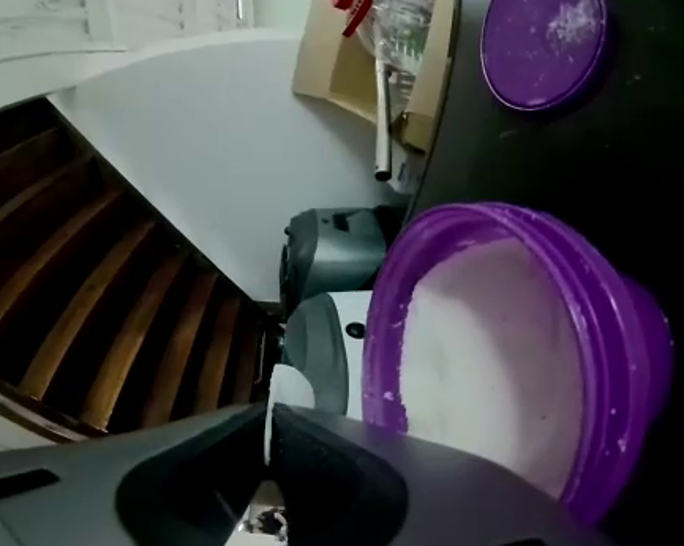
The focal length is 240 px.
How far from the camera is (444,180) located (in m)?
0.367

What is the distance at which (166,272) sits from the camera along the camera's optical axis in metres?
1.131

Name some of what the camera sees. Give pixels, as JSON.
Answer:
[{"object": "thin white scoop", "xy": [291, 390]}]

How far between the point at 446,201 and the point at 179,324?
1388 mm

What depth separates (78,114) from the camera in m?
0.677

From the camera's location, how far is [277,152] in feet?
3.853

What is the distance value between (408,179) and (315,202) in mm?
645

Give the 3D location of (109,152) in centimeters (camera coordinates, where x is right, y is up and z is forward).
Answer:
(-125.1, 74.2, 87.1)

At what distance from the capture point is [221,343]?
135.0 centimetres

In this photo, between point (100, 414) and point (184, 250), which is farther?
point (184, 250)

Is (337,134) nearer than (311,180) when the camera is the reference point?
Yes

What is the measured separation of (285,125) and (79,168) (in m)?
1.128

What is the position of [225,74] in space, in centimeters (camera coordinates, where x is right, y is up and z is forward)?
(-49.1, 97.7, 88.0)

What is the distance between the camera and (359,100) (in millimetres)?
843

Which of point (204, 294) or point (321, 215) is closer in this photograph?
point (321, 215)

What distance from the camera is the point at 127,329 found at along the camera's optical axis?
81.0 cm

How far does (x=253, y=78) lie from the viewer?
0.927 metres

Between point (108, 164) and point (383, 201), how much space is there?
64.13 inches
